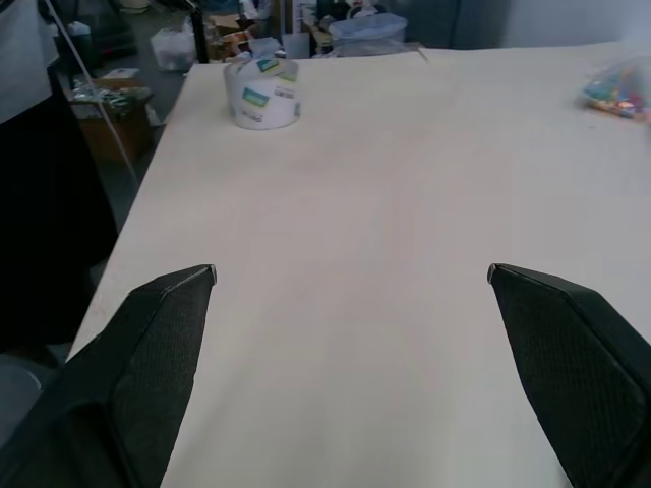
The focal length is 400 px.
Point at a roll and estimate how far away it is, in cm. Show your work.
Pixel: (260, 85)
Endpoints: (260, 60), (264, 129)
Size in pixels = √((264 − 260)² + (129 − 60)²) = 69 px
Real size ≈ 7.6 cm
Depth = focal length × real size ÷ size in pixels = 400 × 7.6 ÷ 69 = 44.1 cm
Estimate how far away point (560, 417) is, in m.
0.073
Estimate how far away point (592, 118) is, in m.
0.479
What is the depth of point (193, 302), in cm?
8.8
